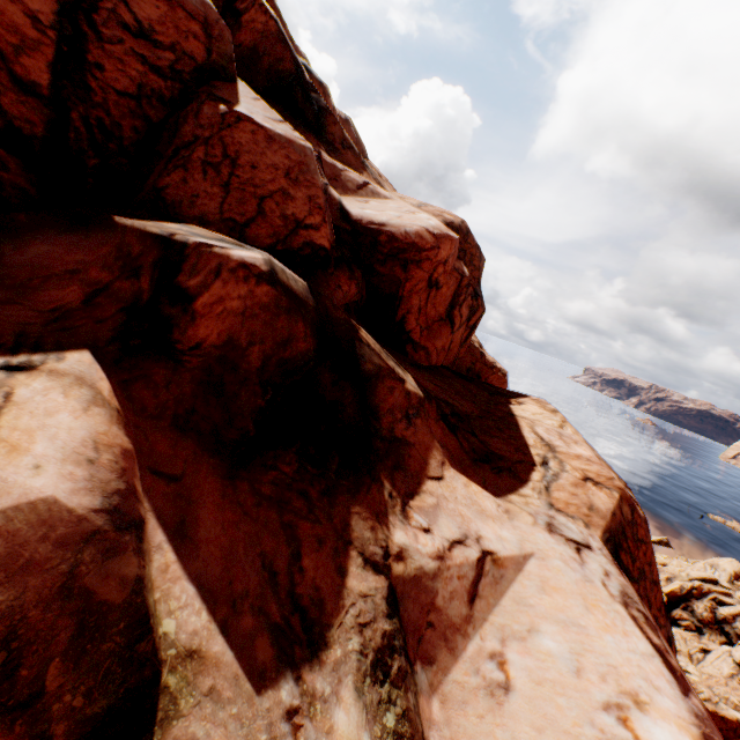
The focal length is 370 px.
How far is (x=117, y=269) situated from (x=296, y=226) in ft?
17.9

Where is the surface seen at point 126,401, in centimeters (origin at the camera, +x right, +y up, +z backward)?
(-393, -51, -597)

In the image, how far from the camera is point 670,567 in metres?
34.9

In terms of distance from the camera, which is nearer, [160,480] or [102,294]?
[160,480]

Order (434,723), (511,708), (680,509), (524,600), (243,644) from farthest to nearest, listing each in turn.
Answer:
1. (680,509)
2. (524,600)
3. (511,708)
4. (434,723)
5. (243,644)

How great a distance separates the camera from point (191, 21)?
1112 centimetres

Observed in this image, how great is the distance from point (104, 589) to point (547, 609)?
829 centimetres

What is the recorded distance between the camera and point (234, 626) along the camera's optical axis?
191 inches

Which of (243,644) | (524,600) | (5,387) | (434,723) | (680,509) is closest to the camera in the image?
(5,387)

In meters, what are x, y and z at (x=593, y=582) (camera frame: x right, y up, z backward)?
(5.32, -5.04, -8.80)

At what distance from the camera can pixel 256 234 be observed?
10.4m

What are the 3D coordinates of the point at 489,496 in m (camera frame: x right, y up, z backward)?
(3.31, -3.50, -10.22)

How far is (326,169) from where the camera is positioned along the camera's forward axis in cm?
1564

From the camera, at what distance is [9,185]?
9.24 meters

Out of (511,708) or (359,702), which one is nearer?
(359,702)

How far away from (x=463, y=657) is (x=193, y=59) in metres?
17.0

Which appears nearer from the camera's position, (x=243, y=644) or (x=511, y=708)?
(x=243, y=644)

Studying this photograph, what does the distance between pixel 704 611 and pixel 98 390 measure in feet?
141

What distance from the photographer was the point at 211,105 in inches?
412

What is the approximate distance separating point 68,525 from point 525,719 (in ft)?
25.3

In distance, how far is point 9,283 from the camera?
5980 millimetres

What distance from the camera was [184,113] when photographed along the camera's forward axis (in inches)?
417

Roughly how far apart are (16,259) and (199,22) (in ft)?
33.1
